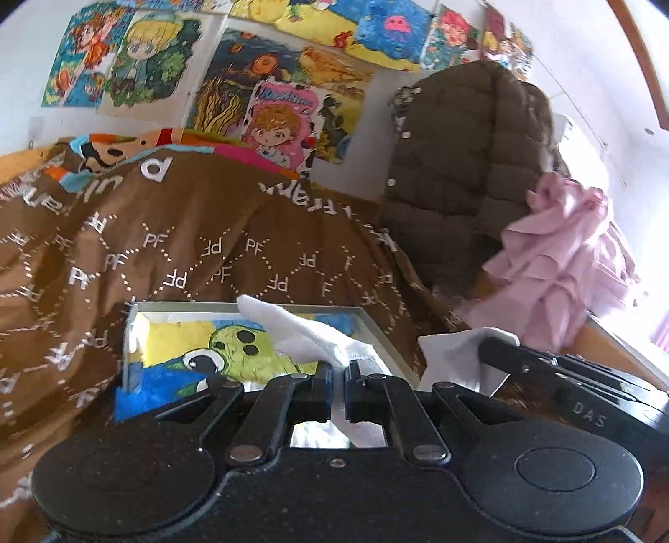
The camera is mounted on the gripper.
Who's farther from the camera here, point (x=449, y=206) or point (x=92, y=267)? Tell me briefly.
Point (x=449, y=206) sits farther back.
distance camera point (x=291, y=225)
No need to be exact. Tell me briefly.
0.56 m.
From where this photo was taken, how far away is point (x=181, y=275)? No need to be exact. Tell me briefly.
About 0.41 m.
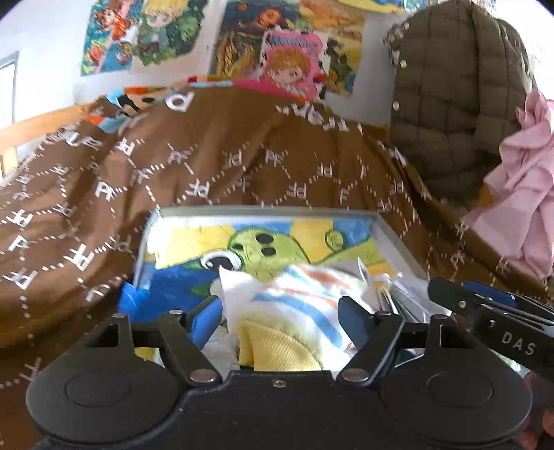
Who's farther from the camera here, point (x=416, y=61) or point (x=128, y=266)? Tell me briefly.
Point (x=416, y=61) sits farther back.
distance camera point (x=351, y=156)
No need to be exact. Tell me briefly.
0.47 m.
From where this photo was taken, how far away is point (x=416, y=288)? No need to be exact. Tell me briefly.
About 0.28 m.
